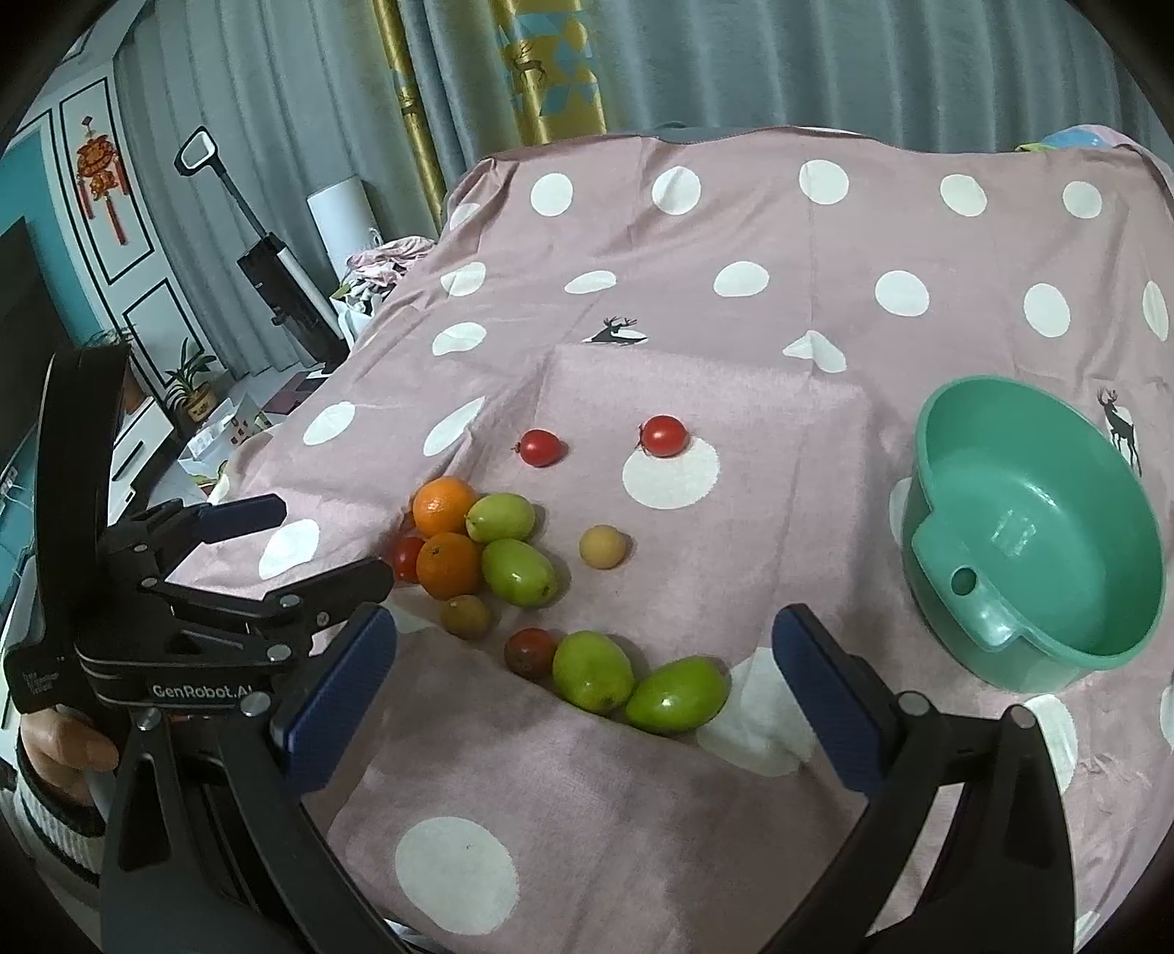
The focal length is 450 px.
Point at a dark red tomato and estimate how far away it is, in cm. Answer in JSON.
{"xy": [662, 435], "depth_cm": 31.3}
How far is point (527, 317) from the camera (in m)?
0.52
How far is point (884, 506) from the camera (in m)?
0.24
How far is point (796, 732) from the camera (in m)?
0.15
